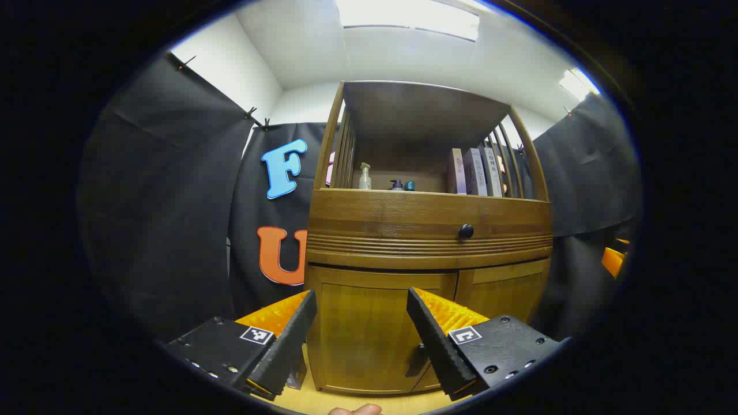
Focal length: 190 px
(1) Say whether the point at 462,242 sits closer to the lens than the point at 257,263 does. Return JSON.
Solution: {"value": true}
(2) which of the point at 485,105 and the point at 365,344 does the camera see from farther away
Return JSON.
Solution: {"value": "point at 485,105"}
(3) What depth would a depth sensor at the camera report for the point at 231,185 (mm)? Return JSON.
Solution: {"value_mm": 624}
